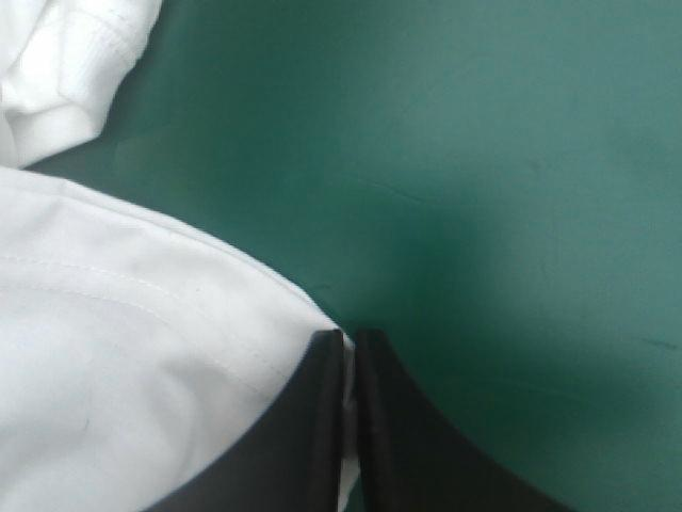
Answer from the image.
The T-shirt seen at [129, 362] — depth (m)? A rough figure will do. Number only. 0.12
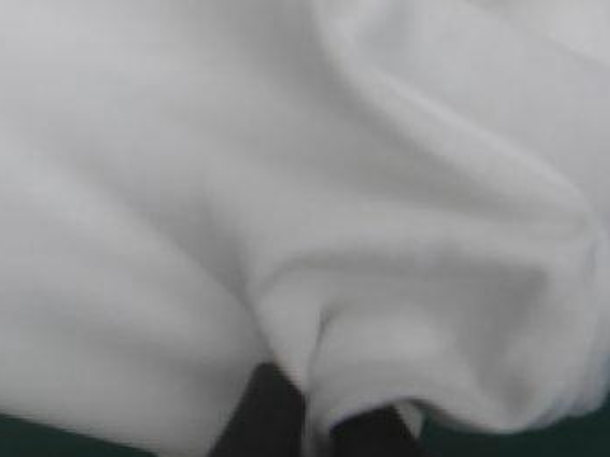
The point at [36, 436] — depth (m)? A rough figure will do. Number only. 0.22
